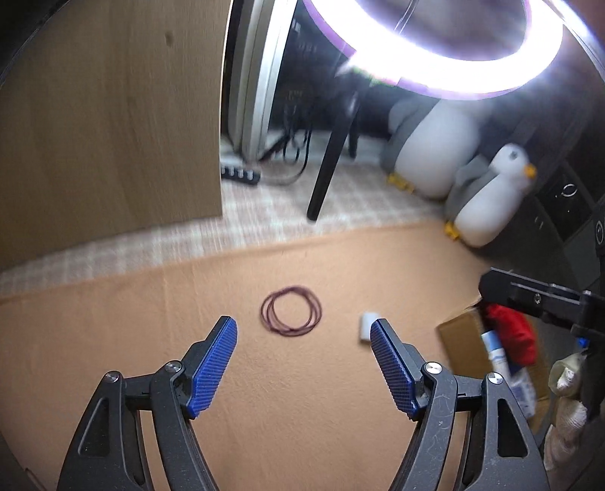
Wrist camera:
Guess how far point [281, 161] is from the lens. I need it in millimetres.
337 mm.

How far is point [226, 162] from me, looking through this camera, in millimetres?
310 mm.

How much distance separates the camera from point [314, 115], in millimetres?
249 mm.

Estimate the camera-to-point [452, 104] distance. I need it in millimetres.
246 mm.

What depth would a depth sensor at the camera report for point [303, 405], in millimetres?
179 mm.

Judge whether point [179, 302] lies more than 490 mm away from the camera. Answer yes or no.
No.

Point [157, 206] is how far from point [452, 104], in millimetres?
428 mm.

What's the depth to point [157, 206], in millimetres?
211 mm.

